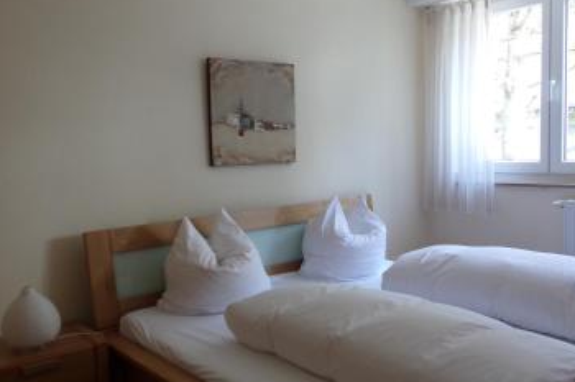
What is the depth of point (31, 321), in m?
2.395
